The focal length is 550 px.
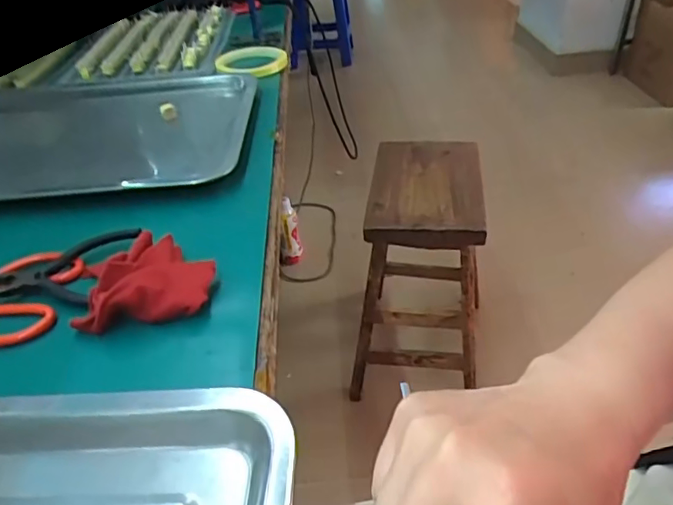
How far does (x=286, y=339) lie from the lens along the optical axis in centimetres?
131.9

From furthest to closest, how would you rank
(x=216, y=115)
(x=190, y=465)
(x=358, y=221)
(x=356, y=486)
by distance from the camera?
1. (x=358, y=221)
2. (x=356, y=486)
3. (x=216, y=115)
4. (x=190, y=465)

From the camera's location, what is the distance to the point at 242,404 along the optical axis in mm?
288

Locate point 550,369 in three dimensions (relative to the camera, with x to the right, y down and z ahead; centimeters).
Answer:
(9.4, 5.1, 24.0)

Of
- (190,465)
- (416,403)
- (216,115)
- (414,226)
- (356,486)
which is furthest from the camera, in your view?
(356,486)

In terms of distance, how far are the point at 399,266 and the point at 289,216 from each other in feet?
1.080

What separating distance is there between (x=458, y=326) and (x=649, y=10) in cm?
174.9

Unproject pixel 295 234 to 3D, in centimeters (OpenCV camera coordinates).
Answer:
(-11.0, -4.8, 145.8)

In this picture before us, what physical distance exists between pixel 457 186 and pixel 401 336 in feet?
1.031

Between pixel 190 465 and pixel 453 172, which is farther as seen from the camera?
pixel 453 172

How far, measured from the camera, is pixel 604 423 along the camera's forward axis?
0.706ft

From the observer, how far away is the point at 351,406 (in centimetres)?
115.0

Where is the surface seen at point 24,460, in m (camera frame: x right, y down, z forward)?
(-0.164, 0.110, 0.288)

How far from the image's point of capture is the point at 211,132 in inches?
25.86

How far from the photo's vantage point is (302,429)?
3.564ft

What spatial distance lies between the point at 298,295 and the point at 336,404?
0.374 m

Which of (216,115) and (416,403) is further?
(216,115)

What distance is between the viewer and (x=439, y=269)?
130.8 cm

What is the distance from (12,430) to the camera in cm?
29.4

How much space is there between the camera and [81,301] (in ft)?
1.255

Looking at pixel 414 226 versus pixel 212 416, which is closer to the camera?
pixel 212 416

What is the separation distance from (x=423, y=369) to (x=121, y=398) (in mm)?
895

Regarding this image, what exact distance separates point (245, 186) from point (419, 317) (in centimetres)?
64.2
